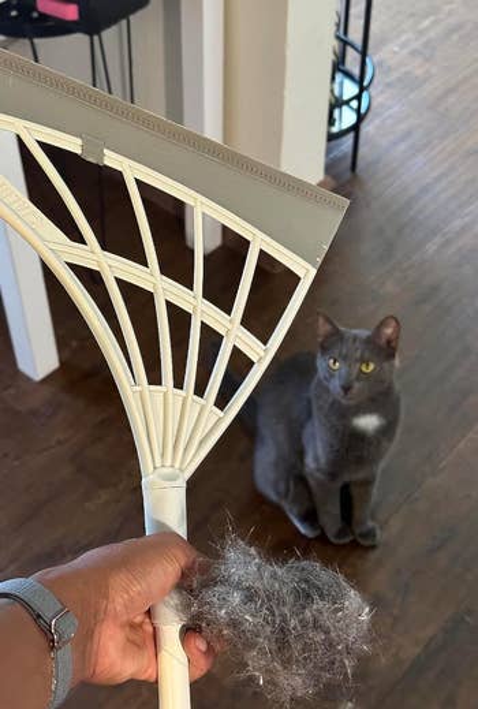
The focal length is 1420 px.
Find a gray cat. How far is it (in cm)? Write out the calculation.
Position in the image: (329, 431)
Endpoints: (310, 537), (348, 329)
Span in pixels = √((348 - 310)² + (537 - 329)²) = 211 px
Physical span ≈ 32.2 cm
Distance from the camera = focal length · physical span / span in pixels = 1420 · 32.2 / 211 = 216.7 cm
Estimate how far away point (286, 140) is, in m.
2.574
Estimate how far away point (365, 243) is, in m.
2.831
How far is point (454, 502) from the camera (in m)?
2.347
